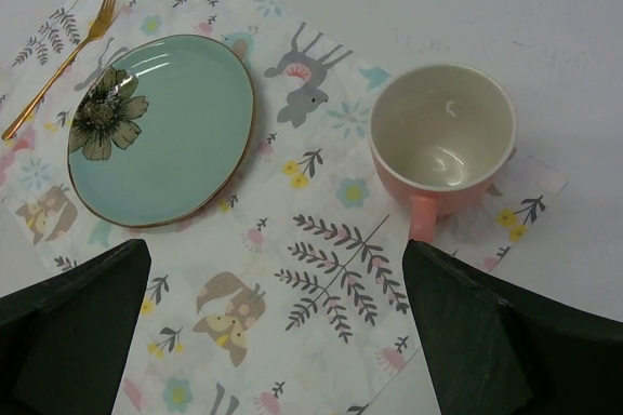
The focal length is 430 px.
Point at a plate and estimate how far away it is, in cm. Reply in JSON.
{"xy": [162, 124], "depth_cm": 41.6}
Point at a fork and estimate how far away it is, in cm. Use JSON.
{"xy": [105, 17], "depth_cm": 49.5}
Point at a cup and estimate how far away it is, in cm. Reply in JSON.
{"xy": [443, 119], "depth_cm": 29.7}
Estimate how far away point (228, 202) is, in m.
0.37
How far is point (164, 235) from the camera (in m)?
0.38
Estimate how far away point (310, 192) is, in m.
0.36
